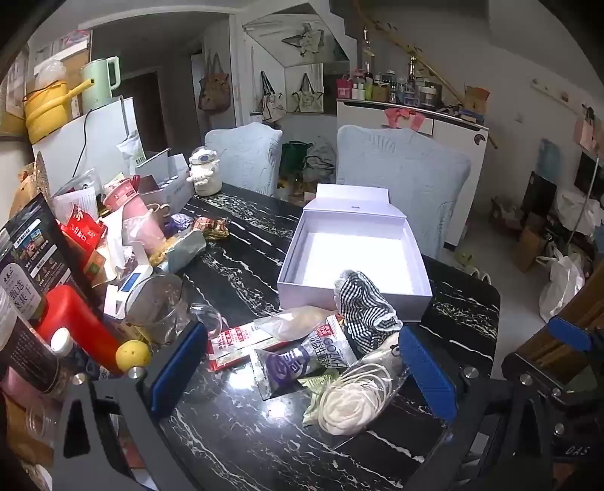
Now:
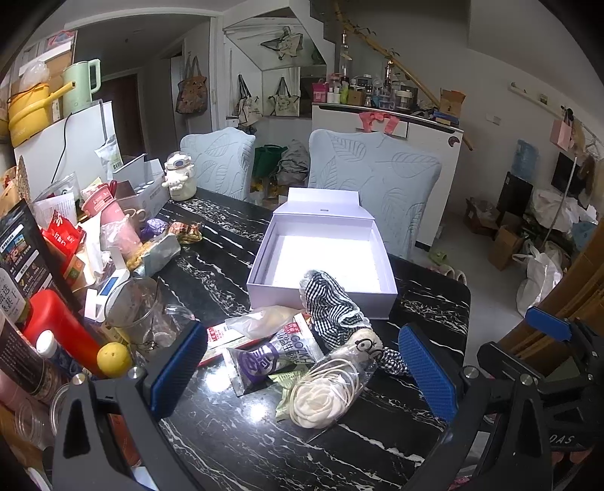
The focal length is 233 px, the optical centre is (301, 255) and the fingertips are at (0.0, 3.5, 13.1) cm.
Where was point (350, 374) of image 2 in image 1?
[382, 380]
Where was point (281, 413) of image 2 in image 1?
[309, 418]
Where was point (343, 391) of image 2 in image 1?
[374, 397]
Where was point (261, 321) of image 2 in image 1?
[292, 322]
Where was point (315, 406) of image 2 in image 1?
[345, 413]
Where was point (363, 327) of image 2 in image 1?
[398, 330]
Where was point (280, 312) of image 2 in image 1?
[312, 313]
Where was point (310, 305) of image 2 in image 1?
[344, 307]
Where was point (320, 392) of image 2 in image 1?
[351, 398]
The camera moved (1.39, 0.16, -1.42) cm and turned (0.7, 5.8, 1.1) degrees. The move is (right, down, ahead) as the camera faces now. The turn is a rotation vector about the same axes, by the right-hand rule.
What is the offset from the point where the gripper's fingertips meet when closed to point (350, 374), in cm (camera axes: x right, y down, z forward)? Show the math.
Same point in image 1: (382, 380)
Lens distortion: too large to triangulate
Depth ~ 23.8 cm
Right of the camera ~ 5.6 cm
Down from the camera ~ 13.7 cm
From the fingertips = (right, down, depth) - fingertips = (5.6, 13.7, 23.8) - (0.0, 3.5, 13.1) = (5.6, 10.2, 10.7) cm
If I closed now, would that point be between the fingertips? no
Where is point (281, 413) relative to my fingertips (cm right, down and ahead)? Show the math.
Same point in image 1: (309, 418)
Lens distortion: too large to triangulate
Depth ~ 22.6 cm
Right of the camera ~ -2.3 cm
Down from the camera ~ 18.4 cm
From the fingertips = (right, down, depth) - fingertips = (-2.3, 18.4, 22.6) - (0.0, 3.5, 13.1) = (-2.3, 14.9, 9.5) cm
If I closed now, would that point be between the fingertips? no
